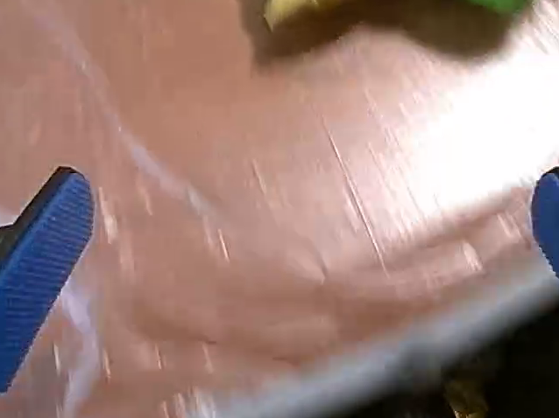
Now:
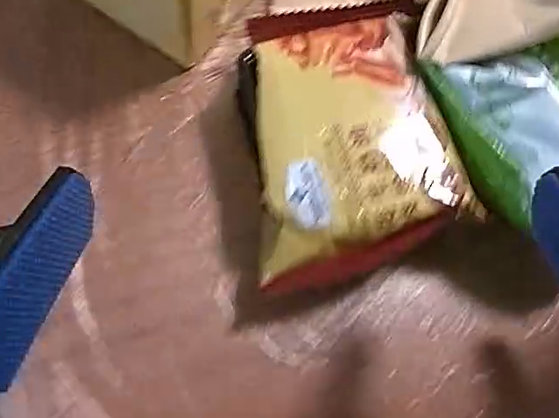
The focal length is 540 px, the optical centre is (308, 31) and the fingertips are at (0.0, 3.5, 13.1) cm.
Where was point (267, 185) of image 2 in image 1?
out of view
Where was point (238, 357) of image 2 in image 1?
[256, 85]
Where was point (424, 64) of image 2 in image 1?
out of view
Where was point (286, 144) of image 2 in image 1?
out of view
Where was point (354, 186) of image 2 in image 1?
out of view
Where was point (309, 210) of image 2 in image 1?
out of view
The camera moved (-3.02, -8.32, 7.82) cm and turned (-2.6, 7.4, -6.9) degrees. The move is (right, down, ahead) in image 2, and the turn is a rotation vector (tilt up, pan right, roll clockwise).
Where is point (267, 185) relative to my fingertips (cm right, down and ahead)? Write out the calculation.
In image 1: out of view, so can't triangulate
Estimated depth ≈ 13.7 cm
Right of the camera = (x - centre x) * depth / focal length = (267 - 308) * 13.7 / 540 = -1.0 cm
Down from the camera = (y - centre y) * depth / focal length = (185 - 31) * 13.7 / 540 = 3.9 cm
Offset = (right, down, depth) - fingertips = (-1.0, 3.9, 13.7) - (0.0, 3.5, 13.1) = (-1.0, 0.4, 0.6) cm
Between the fingers? yes
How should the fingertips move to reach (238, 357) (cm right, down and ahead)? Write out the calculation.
In image 1: (256, 85)
Lens distortion: too large to triangulate
Estimated depth ≈ 13.0 cm
Right of the camera ≈ -2.0 cm
Down from the camera ≈ 9.1 cm
Offset = (right, down, depth) - fingertips = (-2.0, 9.1, 13.0) - (0.0, 3.5, 13.1) = (-2.0, 5.6, -0.1) cm
Between the fingers? no
